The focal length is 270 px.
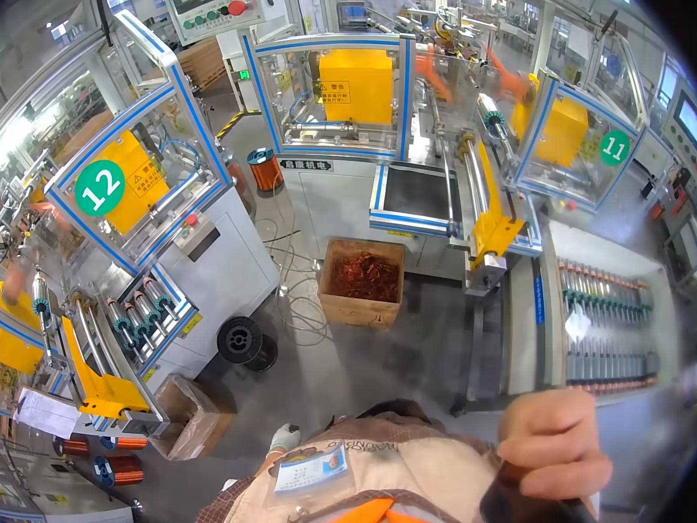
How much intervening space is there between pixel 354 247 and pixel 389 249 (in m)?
0.174

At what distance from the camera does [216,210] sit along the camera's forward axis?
2.771 ft

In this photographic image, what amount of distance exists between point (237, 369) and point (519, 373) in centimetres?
136.5

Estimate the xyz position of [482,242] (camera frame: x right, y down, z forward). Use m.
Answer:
(0.294, -0.043, 0.536)

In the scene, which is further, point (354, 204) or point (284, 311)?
point (284, 311)

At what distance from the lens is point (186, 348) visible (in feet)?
3.322

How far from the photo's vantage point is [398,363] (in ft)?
4.379

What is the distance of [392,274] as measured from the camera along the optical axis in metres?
1.359

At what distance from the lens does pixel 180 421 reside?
1035 mm

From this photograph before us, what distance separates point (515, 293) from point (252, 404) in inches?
52.37

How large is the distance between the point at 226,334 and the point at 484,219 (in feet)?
3.811

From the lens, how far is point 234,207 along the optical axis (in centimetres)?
93.0

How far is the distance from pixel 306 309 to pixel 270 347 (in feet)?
1.009

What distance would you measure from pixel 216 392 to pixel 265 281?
2.323 ft

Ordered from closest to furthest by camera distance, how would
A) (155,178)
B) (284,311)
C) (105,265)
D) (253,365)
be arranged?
(155,178)
(105,265)
(253,365)
(284,311)

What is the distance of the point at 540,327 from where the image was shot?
670 millimetres

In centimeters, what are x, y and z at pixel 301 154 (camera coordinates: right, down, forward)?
(-16.5, -39.0, 91.5)

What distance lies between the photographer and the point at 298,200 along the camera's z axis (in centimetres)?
115.9

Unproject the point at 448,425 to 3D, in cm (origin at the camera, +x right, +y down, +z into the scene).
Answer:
(56.0, 87.1, 117.6)

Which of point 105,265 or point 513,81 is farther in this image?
point 105,265

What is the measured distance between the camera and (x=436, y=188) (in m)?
0.838

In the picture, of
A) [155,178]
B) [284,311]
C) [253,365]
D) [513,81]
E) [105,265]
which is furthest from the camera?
[284,311]

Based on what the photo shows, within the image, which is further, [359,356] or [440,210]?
[359,356]
